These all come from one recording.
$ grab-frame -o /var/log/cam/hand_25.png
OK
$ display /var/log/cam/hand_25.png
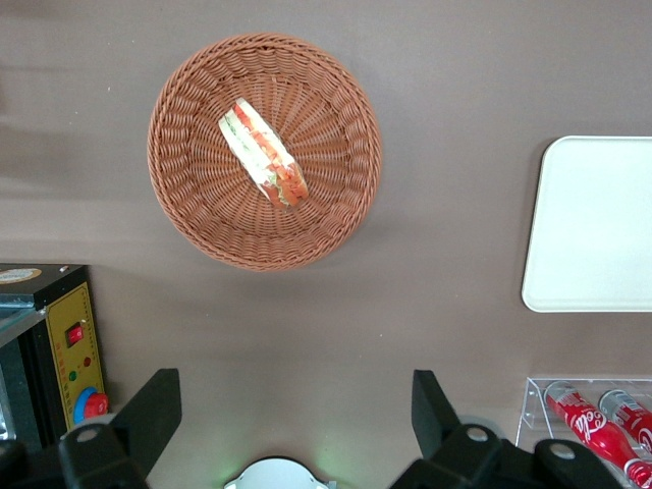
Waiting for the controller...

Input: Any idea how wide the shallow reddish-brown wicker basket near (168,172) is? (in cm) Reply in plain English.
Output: The width across the shallow reddish-brown wicker basket near (168,172) works out to 29 centimeters.
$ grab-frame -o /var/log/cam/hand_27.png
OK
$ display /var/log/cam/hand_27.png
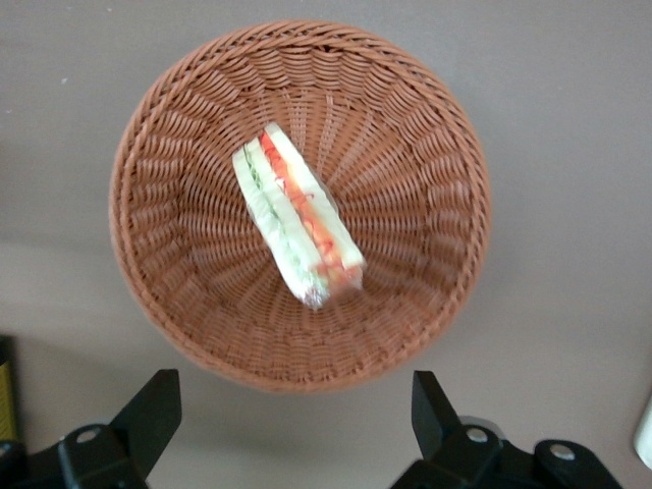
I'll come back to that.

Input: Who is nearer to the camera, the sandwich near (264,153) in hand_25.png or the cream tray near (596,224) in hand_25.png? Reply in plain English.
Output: Checking the sandwich near (264,153) in hand_25.png against the cream tray near (596,224) in hand_25.png, the one with less depth is the sandwich.
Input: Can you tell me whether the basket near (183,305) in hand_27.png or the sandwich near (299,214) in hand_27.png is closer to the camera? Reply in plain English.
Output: Of the basket near (183,305) in hand_27.png and the sandwich near (299,214) in hand_27.png, nearest the camera position is the sandwich.
